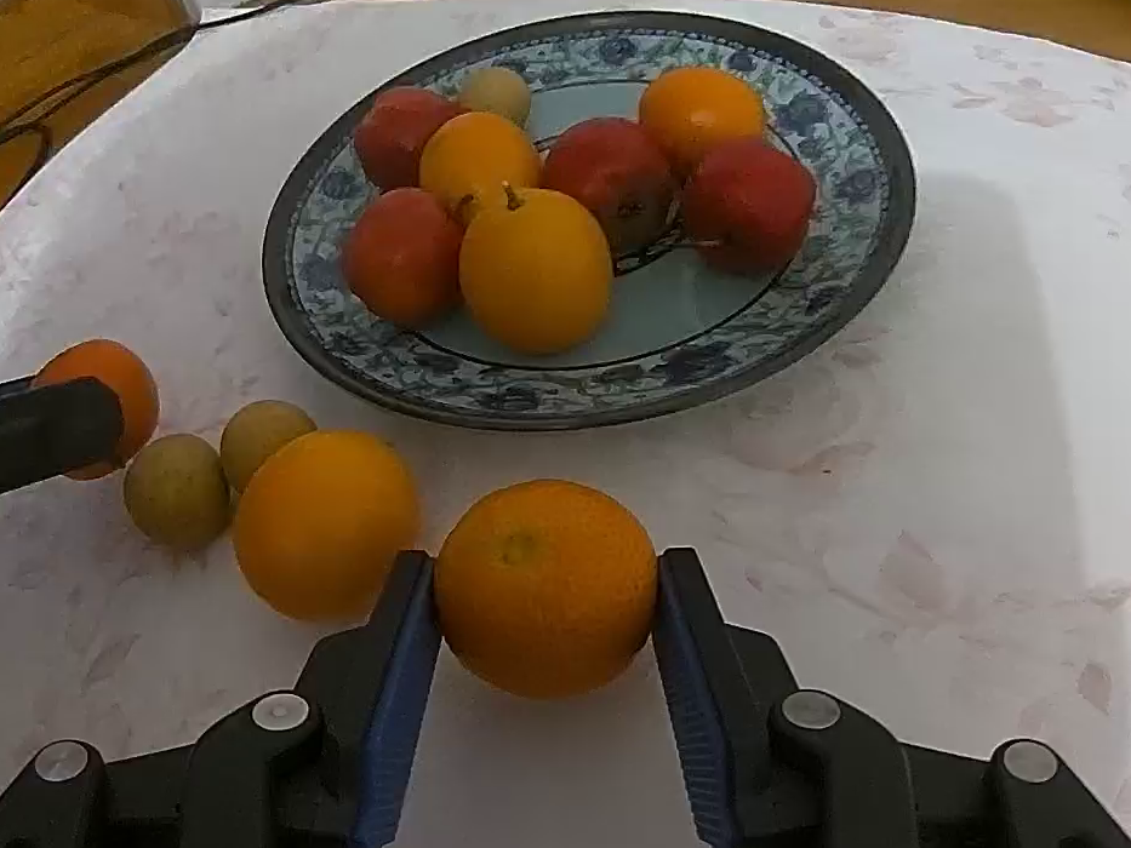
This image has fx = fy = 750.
Width of the orange at x=546, y=579 please. [mm] Roughly is fine.
33
Give an estimate of the distance between the blue-patterned plate at x=686, y=333 and the orange at x=546, y=579. [mm] Roughly is fine.
80
